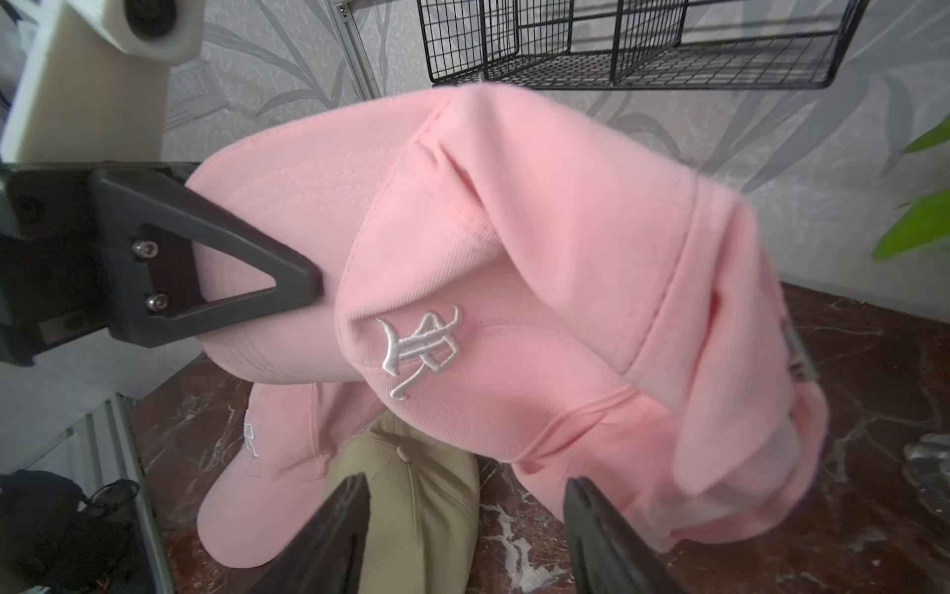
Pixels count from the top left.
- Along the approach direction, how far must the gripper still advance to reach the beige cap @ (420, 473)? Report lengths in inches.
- 6 in
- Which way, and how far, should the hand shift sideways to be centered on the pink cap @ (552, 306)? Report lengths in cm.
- right: 2 cm
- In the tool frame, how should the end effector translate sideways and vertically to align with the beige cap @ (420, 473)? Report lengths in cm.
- left: 4 cm and down: 18 cm
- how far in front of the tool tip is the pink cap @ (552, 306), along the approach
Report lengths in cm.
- 2 cm
